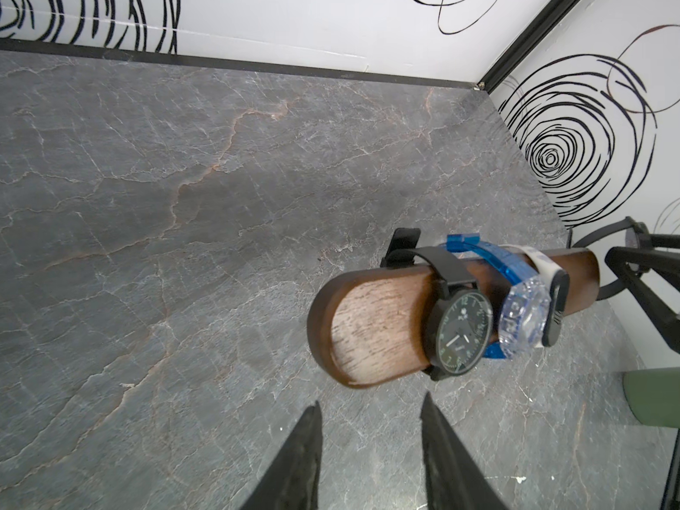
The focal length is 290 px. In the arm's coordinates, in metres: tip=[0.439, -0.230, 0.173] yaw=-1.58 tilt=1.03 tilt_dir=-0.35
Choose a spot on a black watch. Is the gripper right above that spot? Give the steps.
Black watch: pixel (463, 333)
Spot straight below the gripper: (265, 414)
Offset right in the image ~ 0.055 m
Offset up in the image ~ 0.033 m
Image right, in the arm's axes = (cos(yaw), sin(yaw)) = (cos(-1.58), sin(-1.58)) = (-0.009, -1.000)
Image up, in the arm's axes = (-sin(yaw), cos(yaw)) = (1.000, -0.009)
Move = offset right * image right + offset up * image up = 0.055 * (-0.009, -1.000) + 0.033 * (1.000, -0.009) = (0.033, -0.055) m
New position = tip + move = (0.439, -0.230) + (0.033, -0.055) = (0.472, -0.285) m
Length of the move = sqrt(0.033**2 + (-0.055)**2) = 0.064 m
Lined up (within 0.02 m)? 0.064 >= 0.02, so no
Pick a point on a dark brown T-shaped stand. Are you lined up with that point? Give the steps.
Dark brown T-shaped stand: pixel (376, 332)
Spot straight below the gripper: (265, 414)
Offset right in the image ~ 0.010 m
Offset up in the image ~ 0.029 m
Image right, in the arm's axes = (cos(yaw), sin(yaw)) = (cos(-1.58), sin(-1.58)) = (-0.009, -1.000)
Image up, in the arm's axes = (-sin(yaw), cos(yaw)) = (1.000, -0.009)
Move = offset right * image right + offset up * image up = 0.010 * (-0.009, -1.000) + 0.029 * (1.000, -0.009) = (0.029, -0.010) m
New position = tip + move = (0.439, -0.230) + (0.029, -0.010) = (0.468, -0.240) m
Length of the move = sqrt(0.029**2 + (-0.010)**2) = 0.031 m
Lined up (within 0.02 m)? 0.031 >= 0.02, so no
